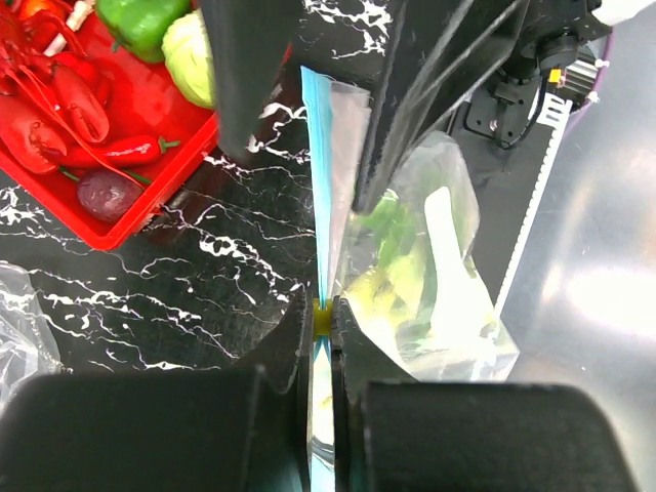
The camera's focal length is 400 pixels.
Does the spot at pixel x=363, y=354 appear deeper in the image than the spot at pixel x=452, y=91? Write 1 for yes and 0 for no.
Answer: 0
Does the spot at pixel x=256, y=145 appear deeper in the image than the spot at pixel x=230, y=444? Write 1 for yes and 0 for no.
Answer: 1
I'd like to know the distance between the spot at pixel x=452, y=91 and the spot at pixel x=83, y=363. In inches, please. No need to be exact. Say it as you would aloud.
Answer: twenty inches
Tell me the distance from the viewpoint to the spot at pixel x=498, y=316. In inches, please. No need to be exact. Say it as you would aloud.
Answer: nineteen inches
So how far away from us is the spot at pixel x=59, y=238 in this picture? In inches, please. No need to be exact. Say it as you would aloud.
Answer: nineteen inches
